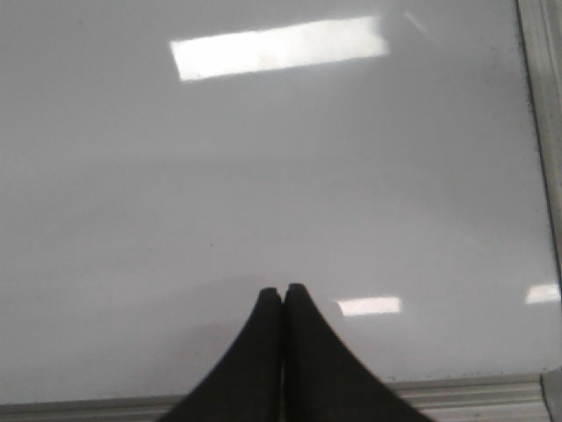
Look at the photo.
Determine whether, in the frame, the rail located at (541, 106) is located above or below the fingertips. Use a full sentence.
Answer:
In the frame, the rail located at (541, 106) is above the fingertips.
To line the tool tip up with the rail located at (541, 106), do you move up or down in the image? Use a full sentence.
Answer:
In image space, the end effector points at the rail located at (541, 106) after moving up.
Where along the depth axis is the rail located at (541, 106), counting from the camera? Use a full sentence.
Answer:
The rail located at (541, 106) appears at a camera distance of 7.4 inches.
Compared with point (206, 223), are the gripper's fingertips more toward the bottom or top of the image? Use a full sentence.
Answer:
The gripper's fingertips are nearer the bottom of the image than point (206, 223).
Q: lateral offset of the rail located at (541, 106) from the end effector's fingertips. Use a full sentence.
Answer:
The lateral offset of the rail located at (541, 106) from the gripper fingertips is 4.4 inches to the right.
